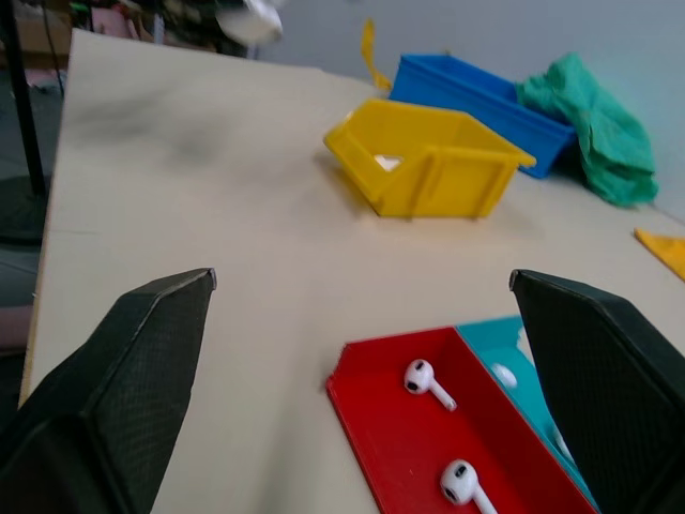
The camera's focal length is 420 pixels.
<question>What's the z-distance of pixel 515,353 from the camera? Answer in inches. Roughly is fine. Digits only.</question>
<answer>11</answer>
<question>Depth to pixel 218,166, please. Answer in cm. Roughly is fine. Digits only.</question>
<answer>41</answer>
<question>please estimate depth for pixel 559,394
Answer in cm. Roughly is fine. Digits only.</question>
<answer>8</answer>
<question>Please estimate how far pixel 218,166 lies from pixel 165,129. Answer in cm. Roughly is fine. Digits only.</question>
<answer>9</answer>
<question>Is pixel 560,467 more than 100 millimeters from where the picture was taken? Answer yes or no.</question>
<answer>Yes</answer>
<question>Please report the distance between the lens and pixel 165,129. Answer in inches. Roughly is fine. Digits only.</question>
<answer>17</answer>
